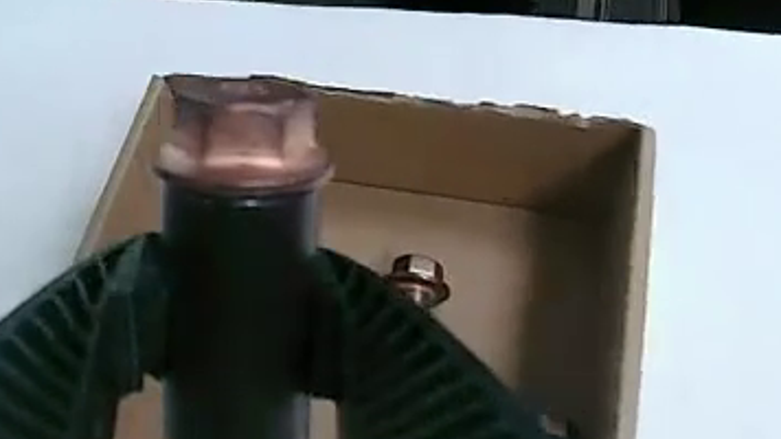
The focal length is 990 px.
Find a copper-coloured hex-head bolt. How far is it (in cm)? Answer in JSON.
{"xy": [415, 266], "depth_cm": 30.0}
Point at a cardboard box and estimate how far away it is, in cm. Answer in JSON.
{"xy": [527, 200], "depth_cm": 32.0}
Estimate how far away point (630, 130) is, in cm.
27.7
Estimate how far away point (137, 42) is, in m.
0.405
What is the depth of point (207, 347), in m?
0.129
